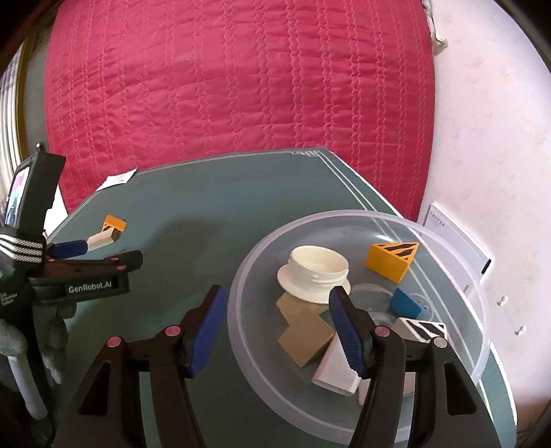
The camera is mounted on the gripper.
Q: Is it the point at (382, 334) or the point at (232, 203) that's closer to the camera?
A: The point at (382, 334)
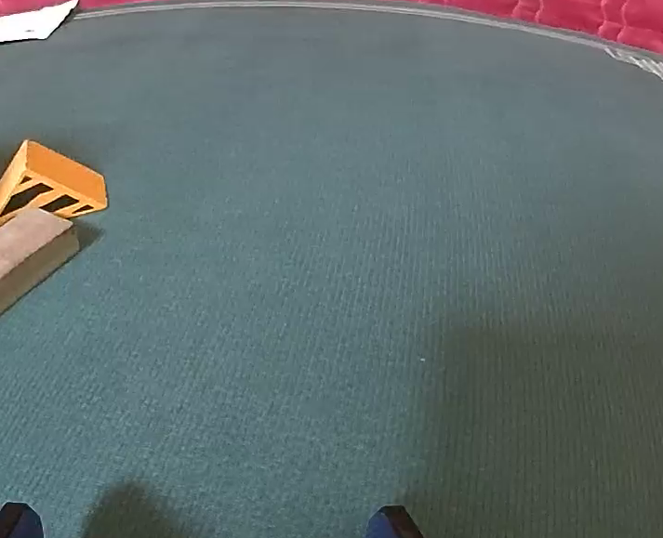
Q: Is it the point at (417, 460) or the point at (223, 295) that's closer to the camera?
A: The point at (417, 460)
